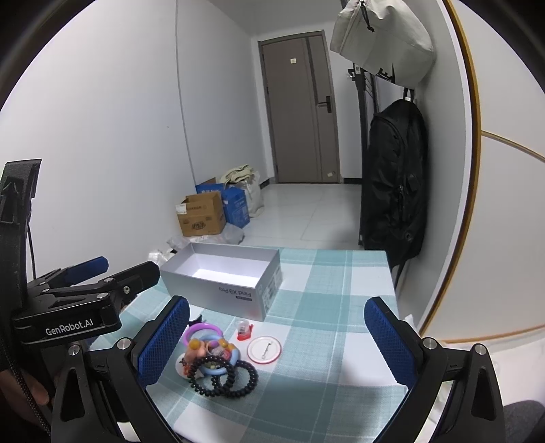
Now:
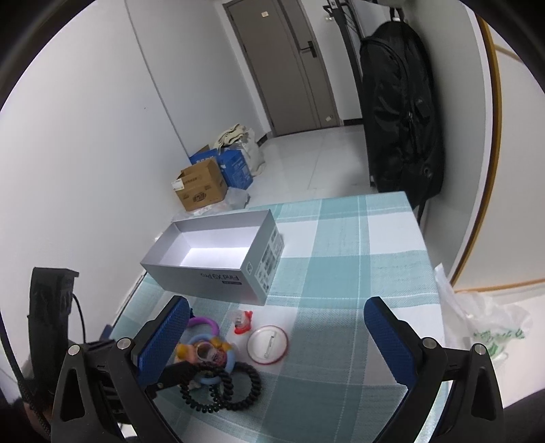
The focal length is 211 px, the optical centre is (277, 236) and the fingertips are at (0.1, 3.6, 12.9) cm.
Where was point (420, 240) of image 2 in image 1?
[391, 288]
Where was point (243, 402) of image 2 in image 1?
[241, 391]
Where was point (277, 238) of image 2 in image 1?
[279, 273]
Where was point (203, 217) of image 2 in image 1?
[217, 245]
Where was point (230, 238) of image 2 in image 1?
[239, 266]
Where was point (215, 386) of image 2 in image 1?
[217, 377]
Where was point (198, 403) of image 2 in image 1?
[202, 388]
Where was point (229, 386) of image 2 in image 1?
[232, 375]
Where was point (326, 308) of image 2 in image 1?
[313, 329]
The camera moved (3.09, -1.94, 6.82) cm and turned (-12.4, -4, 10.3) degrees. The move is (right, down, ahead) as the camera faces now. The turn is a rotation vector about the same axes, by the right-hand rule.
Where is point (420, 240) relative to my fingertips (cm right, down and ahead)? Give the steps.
Match in image 1: (391, 288)
Lens distortion: too large to triangulate
Depth by eye: about 21.1 cm
Right of the camera: about 17.2 cm
Down from the camera: about 0.5 cm
From the fingertips = (right, down, depth) - fingertips = (17.2, 0.5, 21.1) - (0.1, 3.6, 12.9) = (17.1, -3.1, 8.2) cm
Between the fingers? no
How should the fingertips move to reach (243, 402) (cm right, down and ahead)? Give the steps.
Match in image 1: (241, 391)
Lens distortion: too large to triangulate
Depth by eye: about 13.6 cm
Right of the camera: about -2.9 cm
Down from the camera: about 14.1 cm
From the fingertips = (right, down, depth) - fingertips = (-2.9, 14.1, 13.6) - (0.1, 3.6, 12.9) = (-3.0, 10.5, 0.7) cm
Between the fingers? no
